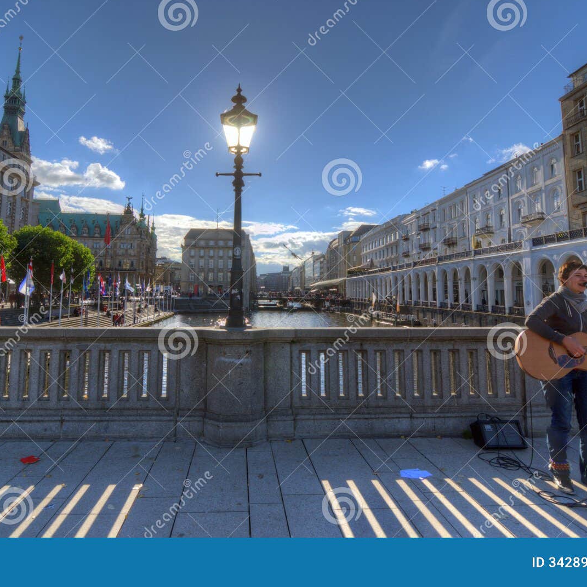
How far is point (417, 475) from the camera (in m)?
4.043
